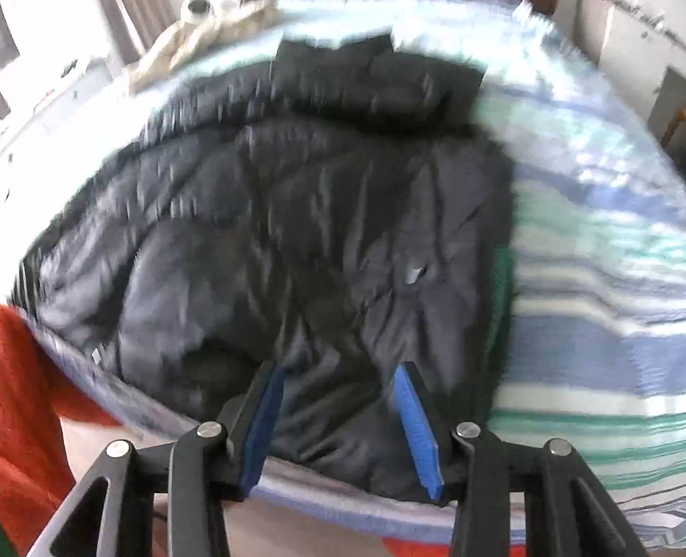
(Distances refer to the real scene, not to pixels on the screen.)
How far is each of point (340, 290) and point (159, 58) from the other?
3.098 feet

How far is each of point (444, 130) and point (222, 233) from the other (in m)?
0.24

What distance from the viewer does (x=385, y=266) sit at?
0.646 ft

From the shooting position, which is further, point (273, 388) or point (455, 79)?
point (455, 79)

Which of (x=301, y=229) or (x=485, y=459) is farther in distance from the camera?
(x=301, y=229)

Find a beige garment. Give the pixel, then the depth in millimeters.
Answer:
(198,38), 657 millimeters

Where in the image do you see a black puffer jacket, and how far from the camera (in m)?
[302, 214], 0.223 m

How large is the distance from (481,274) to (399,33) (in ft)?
2.51

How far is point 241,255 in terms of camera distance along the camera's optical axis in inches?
8.09

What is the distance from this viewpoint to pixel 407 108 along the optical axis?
306mm

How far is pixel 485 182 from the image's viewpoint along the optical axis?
217mm

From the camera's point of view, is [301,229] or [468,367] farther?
[301,229]

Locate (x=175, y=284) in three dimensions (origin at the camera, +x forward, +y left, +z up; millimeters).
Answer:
(198, 114, -4)

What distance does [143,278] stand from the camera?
0.20 metres

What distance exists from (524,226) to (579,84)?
18.96 inches

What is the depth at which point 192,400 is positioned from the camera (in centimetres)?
17.1

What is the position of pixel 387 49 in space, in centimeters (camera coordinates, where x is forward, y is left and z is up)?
(45.6, -8.0, 40.3)

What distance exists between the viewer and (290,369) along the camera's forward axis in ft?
0.56

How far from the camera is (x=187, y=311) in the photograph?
19.0cm
